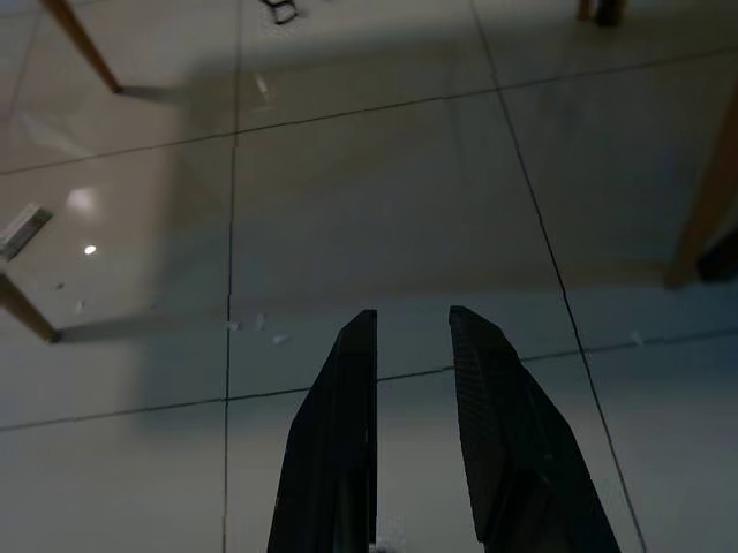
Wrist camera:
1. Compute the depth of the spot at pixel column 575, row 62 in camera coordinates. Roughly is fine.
101 cm
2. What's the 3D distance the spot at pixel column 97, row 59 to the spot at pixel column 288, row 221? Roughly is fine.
61 cm
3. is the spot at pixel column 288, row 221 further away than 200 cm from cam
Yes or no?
no
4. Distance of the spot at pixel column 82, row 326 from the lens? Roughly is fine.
87 cm
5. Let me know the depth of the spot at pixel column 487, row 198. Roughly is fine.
90 cm
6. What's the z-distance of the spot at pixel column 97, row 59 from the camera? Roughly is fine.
104 cm
